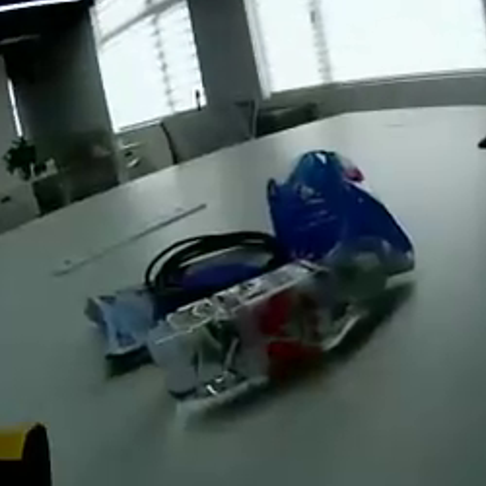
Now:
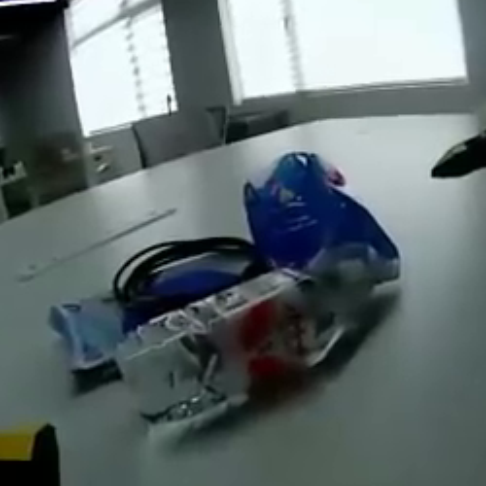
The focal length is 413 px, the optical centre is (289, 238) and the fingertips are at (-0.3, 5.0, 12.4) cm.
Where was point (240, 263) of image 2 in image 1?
[263, 256]
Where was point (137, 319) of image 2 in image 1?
[166, 308]
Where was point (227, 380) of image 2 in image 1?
[248, 362]
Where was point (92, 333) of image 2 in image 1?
[125, 321]
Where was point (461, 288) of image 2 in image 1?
[474, 279]
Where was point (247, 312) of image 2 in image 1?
[266, 300]
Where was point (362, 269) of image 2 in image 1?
[377, 261]
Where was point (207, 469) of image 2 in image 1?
[227, 443]
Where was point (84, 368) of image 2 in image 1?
[118, 353]
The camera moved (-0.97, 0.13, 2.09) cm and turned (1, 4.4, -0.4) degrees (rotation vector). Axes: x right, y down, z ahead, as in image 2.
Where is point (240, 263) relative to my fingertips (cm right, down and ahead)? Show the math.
In image 1: (263, 256)
Lens distortion: small
Without the rotation = (263, 256) rotated by (-1, -4.4, 0.4) degrees = (231, 263)
Disparity in x = 231 - 240 = -9 px, too small to triangulate
Estimated depth ≈ 38.4 cm
Right of the camera = (x - centre x) × depth / focal length = (240 - 289) × 38.4 / 413 = -4.6 cm
Down from the camera = (y - centre y) × depth / focal length = (263 - 238) × 38.4 / 413 = 2.3 cm
From the fingertips = (right, down, depth) - fingertips = (-4.6, 2.3, 38.4) - (-0.3, 5.0, 12.4) = (-4.3, -2.7, 26.0) cm
Between the fingers? no
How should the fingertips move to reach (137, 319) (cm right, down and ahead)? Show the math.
In image 1: (166, 308)
Lens distortion: too large to triangulate
Estimated depth ≈ 30.1 cm
Right of the camera ≈ -11.8 cm
Down from the camera ≈ 6.3 cm
From the fingertips = (right, down, depth) - fingertips = (-11.8, 6.3, 30.1) - (-0.3, 5.0, 12.4) = (-11.5, 1.3, 17.7) cm
Between the fingers? no
